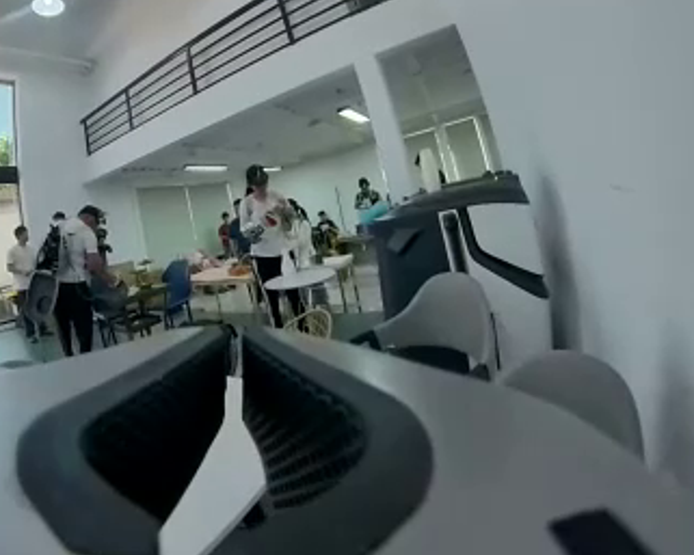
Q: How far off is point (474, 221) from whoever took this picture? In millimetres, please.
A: It's about 1319 millimetres away.
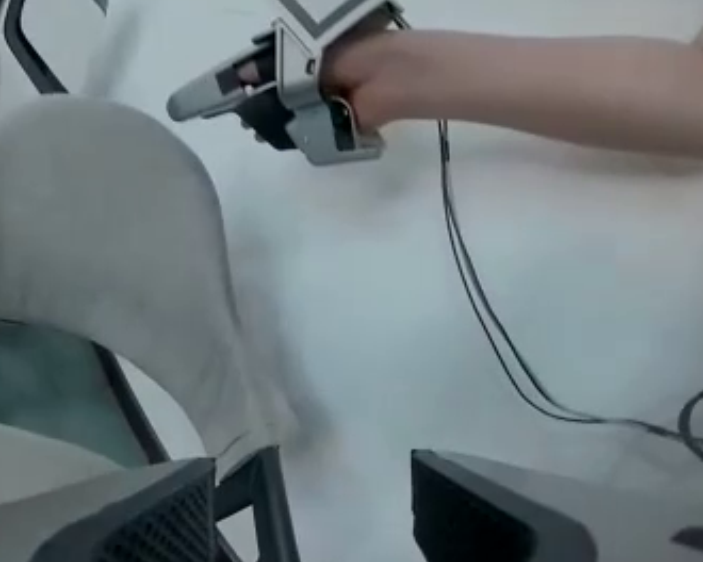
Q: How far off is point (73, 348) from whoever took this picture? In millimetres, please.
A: It's about 781 millimetres away.
